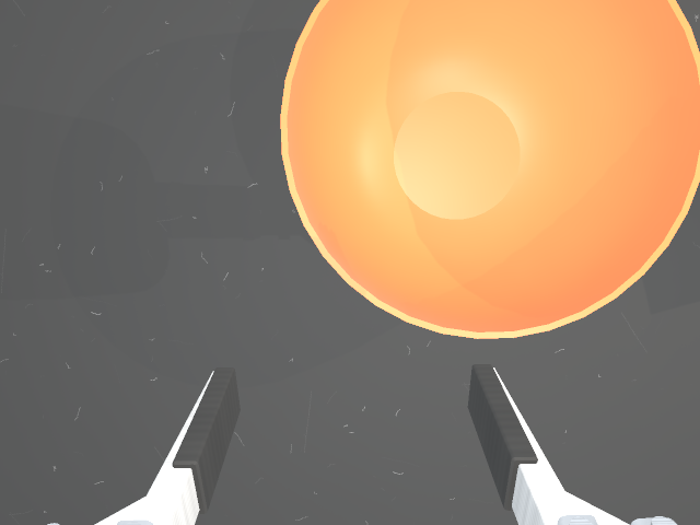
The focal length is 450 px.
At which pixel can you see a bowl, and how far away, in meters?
[492, 152], 0.276 meters

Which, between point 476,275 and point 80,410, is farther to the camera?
point 80,410

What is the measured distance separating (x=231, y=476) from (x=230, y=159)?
8.09 inches

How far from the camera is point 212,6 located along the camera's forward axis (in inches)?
10.89

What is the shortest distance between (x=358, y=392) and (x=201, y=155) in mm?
180

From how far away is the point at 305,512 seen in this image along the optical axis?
0.976 ft

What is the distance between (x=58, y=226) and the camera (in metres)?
0.287

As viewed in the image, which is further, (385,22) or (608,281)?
(385,22)

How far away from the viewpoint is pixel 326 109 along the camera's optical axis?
24.4 centimetres

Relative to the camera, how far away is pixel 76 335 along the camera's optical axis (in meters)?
0.292

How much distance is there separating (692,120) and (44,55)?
0.359m

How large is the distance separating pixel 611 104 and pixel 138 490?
37.1 centimetres

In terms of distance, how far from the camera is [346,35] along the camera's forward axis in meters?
0.231

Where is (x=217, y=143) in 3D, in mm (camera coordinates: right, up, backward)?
(-83, 74, -282)

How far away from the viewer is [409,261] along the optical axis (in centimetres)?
26.2

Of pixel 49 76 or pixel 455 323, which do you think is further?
pixel 49 76

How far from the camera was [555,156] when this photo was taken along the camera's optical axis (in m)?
0.269

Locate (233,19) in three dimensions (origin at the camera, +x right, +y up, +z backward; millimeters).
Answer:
(-71, 149, -277)
